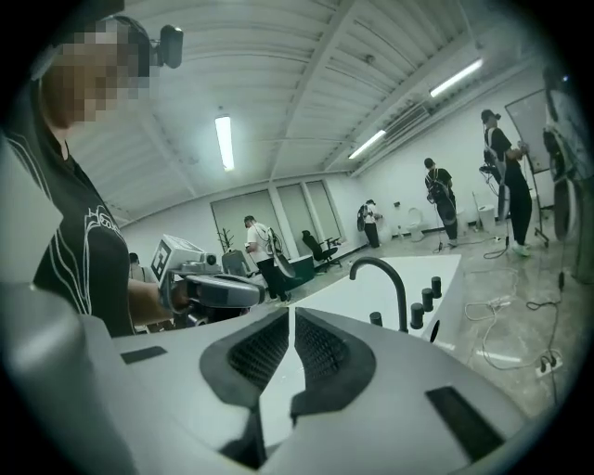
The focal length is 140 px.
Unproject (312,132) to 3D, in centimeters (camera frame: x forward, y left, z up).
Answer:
(224.1, -31.8, 201.0)

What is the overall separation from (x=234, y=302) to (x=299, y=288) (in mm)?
2708

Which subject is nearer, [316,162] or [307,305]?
[307,305]

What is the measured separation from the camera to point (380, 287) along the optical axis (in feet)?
3.498

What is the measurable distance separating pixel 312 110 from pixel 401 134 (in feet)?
7.223

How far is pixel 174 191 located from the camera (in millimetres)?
2279

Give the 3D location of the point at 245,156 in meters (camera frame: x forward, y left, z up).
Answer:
(2.316, 0.933, 1.554)

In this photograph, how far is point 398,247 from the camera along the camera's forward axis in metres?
2.927

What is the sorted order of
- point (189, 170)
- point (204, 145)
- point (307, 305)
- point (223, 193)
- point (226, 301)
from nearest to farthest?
1. point (226, 301)
2. point (307, 305)
3. point (204, 145)
4. point (189, 170)
5. point (223, 193)

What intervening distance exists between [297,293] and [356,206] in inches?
132.56

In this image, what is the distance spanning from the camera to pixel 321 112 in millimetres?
1786

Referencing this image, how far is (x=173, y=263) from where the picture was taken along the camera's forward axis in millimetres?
144

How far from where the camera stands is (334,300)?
0.933 m

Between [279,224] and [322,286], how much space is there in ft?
6.085

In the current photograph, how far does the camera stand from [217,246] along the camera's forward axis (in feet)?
9.562

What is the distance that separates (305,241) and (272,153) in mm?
2121

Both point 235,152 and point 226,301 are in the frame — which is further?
point 235,152

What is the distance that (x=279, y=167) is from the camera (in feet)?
10.333

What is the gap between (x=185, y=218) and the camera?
8.801 ft

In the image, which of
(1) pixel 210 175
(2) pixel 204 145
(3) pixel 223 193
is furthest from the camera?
(3) pixel 223 193

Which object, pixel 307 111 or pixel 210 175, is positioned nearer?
pixel 307 111

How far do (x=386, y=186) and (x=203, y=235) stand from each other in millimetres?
5003

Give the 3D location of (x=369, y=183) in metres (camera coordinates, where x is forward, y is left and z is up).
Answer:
(4.015, -2.393, 1.803)
